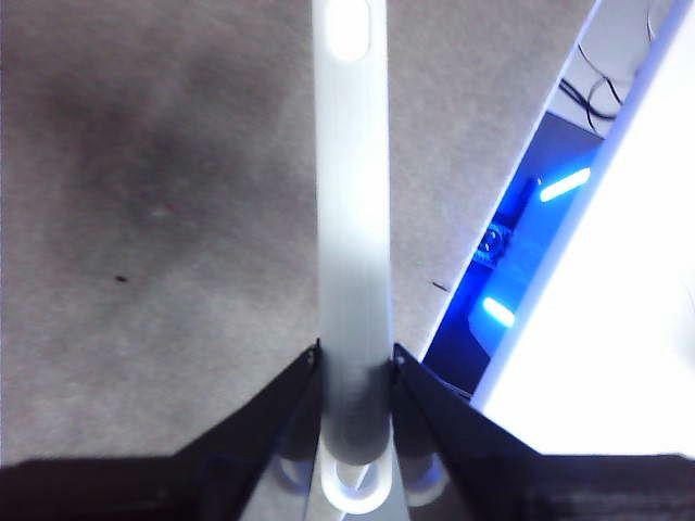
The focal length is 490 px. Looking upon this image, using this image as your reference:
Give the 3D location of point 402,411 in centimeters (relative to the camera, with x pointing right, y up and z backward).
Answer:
(1.0, -3.3, -10.7)

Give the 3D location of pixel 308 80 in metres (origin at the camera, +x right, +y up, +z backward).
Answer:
(-0.023, 0.089, -0.243)

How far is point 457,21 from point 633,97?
9.7 centimetres

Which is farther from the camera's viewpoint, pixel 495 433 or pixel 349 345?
pixel 349 345

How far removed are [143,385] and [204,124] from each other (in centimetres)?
13.3

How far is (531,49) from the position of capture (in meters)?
0.244

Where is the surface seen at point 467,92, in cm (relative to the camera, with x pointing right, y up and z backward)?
(5.5, 8.3, -24.4)

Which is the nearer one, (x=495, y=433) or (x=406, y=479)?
(x=495, y=433)

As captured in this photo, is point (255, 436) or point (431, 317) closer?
point (255, 436)

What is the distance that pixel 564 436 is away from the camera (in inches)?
9.97

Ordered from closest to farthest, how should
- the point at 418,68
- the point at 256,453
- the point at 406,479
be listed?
1. the point at 256,453
2. the point at 406,479
3. the point at 418,68

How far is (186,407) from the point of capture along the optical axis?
0.247m

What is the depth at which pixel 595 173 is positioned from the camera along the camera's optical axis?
253 mm

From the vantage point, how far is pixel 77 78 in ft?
0.791

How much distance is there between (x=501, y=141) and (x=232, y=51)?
0.139 m

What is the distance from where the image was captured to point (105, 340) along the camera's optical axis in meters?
0.245

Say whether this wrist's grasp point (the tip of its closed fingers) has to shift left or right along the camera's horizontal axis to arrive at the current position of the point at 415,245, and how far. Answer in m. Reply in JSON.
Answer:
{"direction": "right", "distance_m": 0.030}

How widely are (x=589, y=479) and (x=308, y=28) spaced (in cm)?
23.9

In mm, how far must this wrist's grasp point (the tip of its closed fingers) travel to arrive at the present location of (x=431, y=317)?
121

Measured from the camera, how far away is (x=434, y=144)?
24.5 centimetres

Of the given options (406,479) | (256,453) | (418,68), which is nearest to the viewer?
(256,453)

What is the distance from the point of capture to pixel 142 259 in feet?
0.799

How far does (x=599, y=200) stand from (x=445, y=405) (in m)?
0.194

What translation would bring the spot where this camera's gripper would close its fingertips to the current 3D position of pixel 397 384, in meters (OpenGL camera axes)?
(0.010, -0.001, 0.022)

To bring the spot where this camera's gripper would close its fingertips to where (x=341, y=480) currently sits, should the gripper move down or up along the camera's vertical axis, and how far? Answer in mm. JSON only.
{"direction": "down", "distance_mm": 28}

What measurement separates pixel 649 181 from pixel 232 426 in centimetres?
24.2

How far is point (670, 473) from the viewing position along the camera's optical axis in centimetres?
5.5
